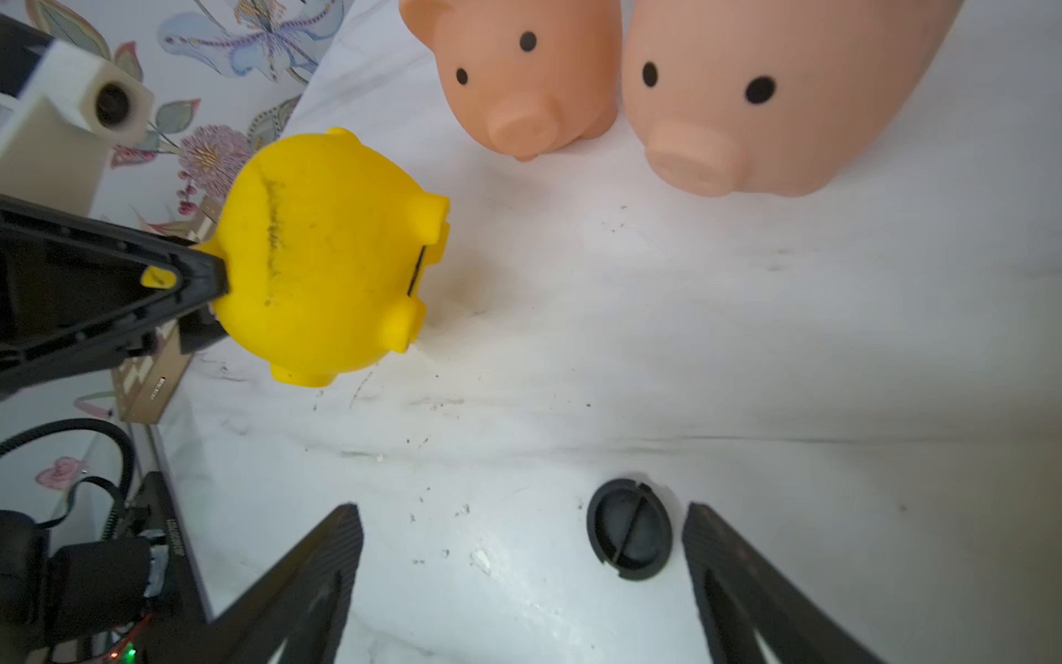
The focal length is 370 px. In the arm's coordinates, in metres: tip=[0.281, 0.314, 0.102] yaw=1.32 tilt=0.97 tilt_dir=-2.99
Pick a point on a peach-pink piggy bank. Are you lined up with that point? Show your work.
Peach-pink piggy bank: pixel (765, 88)
Where the gripper would land if lowered straight down: (615, 513)
Offset right in the image ≈ 0.077 m
Offset up in the image ≈ 0.112 m
Image right, in the arm's axes = (cos(yaw), sin(yaw)) = (cos(1.32), sin(1.32)) = (0.248, 0.969)
Image up, in the arm's axes = (-sin(yaw), cos(yaw)) = (-0.969, 0.248)
Move = offset right × image right + offset up × image up = 0.077 × (0.248, 0.969) + 0.112 × (-0.969, 0.248) = (-0.089, 0.102) m
New position = tip + move = (0.281, 0.314) + (-0.089, 0.102) = (0.192, 0.416) m
Length of the move = √((-0.089)² + 0.102²) = 0.135 m
Lined up (within 0.02 m)? 0.135 ≥ 0.02, so no
